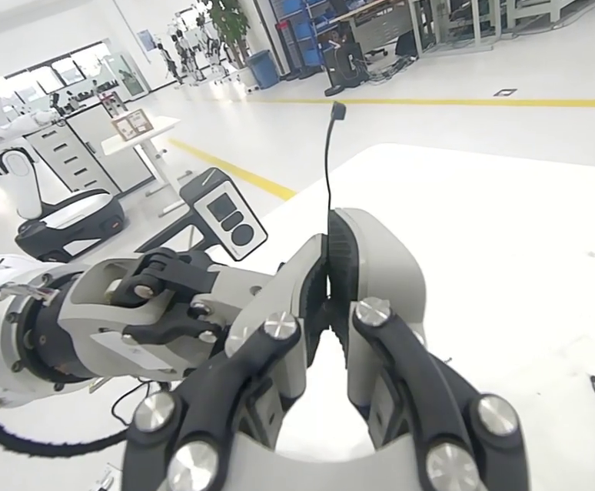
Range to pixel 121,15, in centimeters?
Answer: 576.2 cm
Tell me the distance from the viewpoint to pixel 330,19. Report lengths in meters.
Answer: 4.090 m
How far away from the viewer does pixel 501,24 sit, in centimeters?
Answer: 328.9 cm
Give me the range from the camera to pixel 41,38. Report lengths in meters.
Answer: 5.647 m
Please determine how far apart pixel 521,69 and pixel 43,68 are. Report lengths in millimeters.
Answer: 6625 mm
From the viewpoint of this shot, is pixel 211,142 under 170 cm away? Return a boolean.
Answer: False
